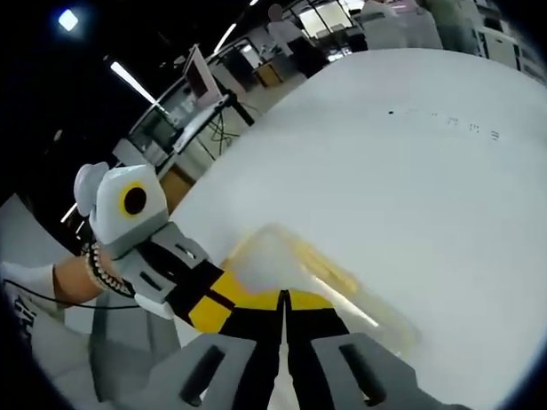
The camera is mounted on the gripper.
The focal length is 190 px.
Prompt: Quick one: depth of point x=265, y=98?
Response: 380.9 centimeters

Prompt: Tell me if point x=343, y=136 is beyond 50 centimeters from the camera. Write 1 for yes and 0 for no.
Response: 0

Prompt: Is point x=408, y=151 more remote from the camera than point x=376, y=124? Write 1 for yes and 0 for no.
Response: 0

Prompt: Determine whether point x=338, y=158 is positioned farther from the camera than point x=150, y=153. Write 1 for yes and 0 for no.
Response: 0

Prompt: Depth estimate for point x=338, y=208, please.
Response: 23.8 centimeters

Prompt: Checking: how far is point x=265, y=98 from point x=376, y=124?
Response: 421.5 centimeters

